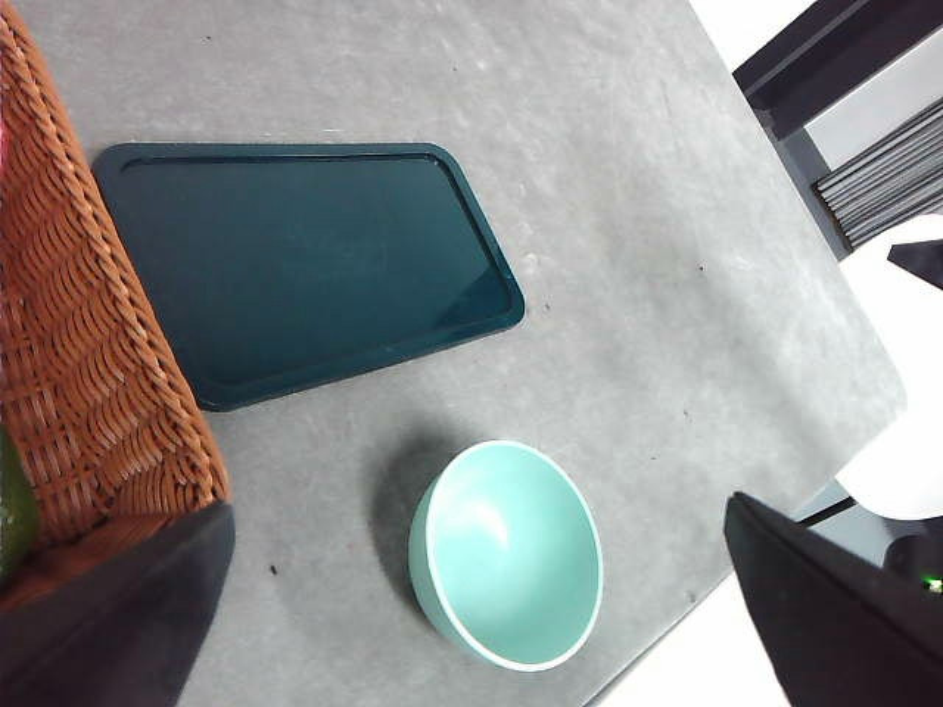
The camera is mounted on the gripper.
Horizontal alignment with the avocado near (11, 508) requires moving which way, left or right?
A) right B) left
B) left
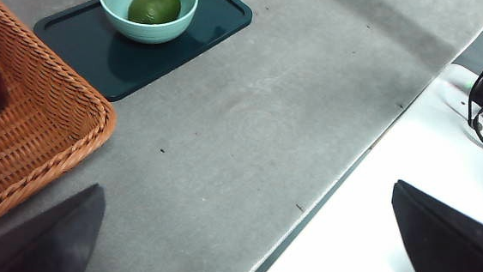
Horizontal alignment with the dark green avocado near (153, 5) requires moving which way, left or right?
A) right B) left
B) left
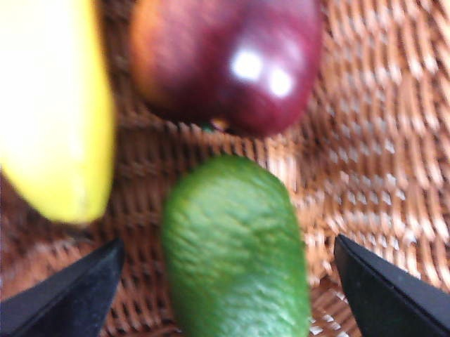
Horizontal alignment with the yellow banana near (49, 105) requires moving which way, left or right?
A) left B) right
A) left
